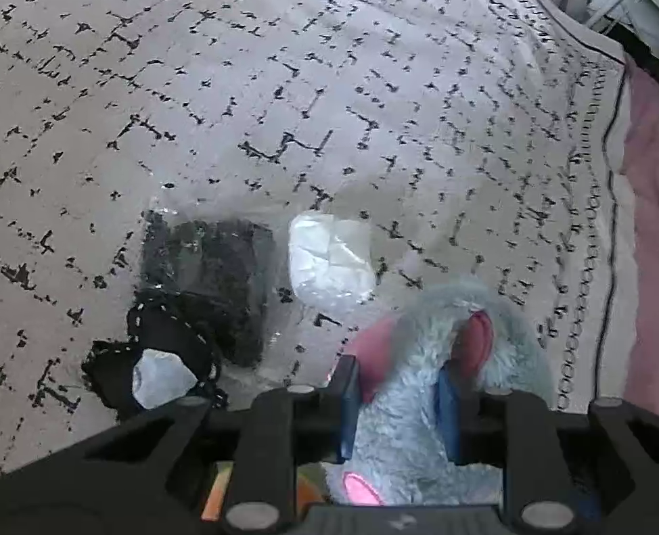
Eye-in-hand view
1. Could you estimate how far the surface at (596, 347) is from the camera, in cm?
Estimated at 31.8 centimeters.
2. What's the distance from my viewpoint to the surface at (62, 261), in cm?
Close to 21.4 centimeters.
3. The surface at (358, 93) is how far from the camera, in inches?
12.4 inches.
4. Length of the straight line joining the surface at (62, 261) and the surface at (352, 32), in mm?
Best guess: 253 millimeters.
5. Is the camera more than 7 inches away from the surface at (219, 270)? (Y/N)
Y
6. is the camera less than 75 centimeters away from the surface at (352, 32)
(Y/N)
Y
